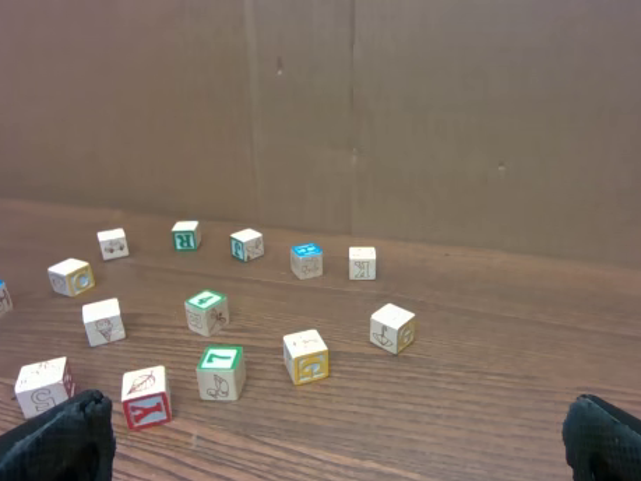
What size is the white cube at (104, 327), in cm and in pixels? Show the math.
True size ≈ 3.8 cm
Edges: (98, 302), (108, 342)
Apparent size = √((108 − 98)² + (342 − 302)²) = 41 px
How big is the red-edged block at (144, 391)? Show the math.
True size ≈ 4.1 cm
Edges: (140, 369), (151, 426)
Apparent size = √((151 − 140)² + (426 − 369)²) = 58 px
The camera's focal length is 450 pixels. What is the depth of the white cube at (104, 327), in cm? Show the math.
Distance from the camera = focal length × true size ÷ apparent size = 450 × 3.8 ÷ 41 = 41.7 cm
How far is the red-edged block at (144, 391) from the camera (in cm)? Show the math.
Distance from the camera = focal length × true size ÷ apparent size = 450 × 4.1 ÷ 58 = 31.8 cm
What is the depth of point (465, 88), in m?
0.53
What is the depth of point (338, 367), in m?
0.39
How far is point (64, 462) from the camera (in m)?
0.08
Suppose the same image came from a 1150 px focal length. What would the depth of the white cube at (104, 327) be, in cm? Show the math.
Distance from the camera = focal length × true size ÷ apparent size = 1150 × 3.8 ÷ 41 = 106.6 cm
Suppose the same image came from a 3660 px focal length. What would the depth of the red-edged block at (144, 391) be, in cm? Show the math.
Distance from the camera = focal length × true size ÷ apparent size = 3660 × 4.1 ÷ 58 = 258.7 cm
